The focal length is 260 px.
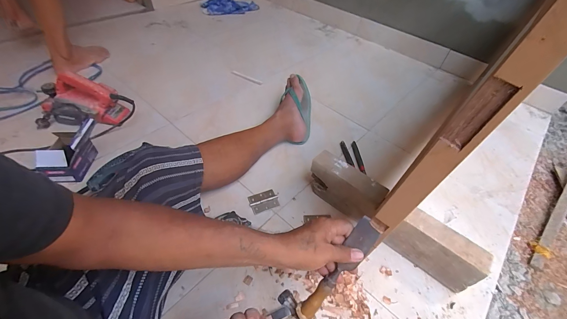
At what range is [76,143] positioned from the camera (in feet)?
2.13

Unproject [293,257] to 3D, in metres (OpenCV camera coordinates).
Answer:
(0.015, 0.141, 0.381)

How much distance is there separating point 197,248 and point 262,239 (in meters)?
0.09

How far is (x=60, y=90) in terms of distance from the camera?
849 mm

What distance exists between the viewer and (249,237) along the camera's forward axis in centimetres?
38.1

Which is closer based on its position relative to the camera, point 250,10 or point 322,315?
point 322,315

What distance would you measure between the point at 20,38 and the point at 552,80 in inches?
92.18

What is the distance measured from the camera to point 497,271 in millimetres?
645

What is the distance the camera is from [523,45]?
0.22 meters

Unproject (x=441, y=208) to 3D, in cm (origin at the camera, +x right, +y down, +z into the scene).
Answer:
(45.5, 14.2, 76.1)

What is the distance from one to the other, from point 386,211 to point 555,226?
0.72 m

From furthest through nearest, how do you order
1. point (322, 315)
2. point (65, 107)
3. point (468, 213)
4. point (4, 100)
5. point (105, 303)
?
point (4, 100) > point (65, 107) > point (468, 213) > point (322, 315) > point (105, 303)

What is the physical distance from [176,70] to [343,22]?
0.99m

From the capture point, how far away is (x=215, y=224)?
0.38 meters

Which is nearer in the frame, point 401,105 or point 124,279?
point 124,279

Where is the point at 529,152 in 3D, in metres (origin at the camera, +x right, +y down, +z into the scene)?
(0.869, -0.024, 0.936)

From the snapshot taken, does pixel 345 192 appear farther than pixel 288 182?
No

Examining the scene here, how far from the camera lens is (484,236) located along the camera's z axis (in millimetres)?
711

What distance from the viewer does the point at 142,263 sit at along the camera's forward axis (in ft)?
1.16

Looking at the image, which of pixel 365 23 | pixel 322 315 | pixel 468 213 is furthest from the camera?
pixel 365 23

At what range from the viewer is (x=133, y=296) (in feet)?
1.40

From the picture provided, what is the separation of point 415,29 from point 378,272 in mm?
1270

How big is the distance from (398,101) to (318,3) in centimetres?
88.8
